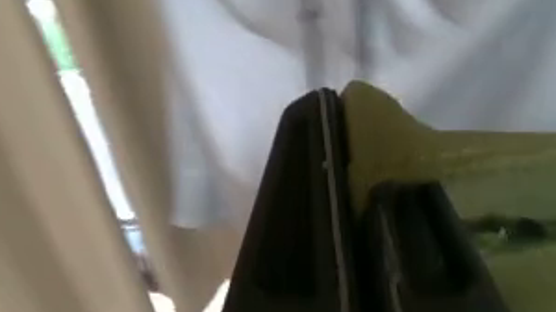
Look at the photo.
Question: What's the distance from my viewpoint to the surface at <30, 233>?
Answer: 92.0 centimetres.

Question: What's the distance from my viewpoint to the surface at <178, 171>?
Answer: 86.6 centimetres.

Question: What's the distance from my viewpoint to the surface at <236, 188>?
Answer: 62.8 centimetres.

